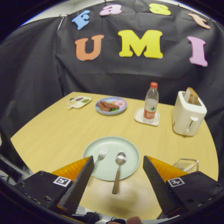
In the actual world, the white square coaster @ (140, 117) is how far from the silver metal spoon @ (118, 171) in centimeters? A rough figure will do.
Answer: 35 centimeters
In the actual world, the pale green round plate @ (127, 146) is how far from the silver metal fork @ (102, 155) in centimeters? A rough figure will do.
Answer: 10 centimeters
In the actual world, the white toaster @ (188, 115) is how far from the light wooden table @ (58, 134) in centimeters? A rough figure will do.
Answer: 61 centimeters
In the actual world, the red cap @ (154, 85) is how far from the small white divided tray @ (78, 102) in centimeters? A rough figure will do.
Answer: 55 centimeters
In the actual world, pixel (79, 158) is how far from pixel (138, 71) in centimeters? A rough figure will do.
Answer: 76 centimeters
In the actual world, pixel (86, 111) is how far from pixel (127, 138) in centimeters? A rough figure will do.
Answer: 34 centimeters
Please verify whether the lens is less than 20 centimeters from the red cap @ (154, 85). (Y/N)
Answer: N
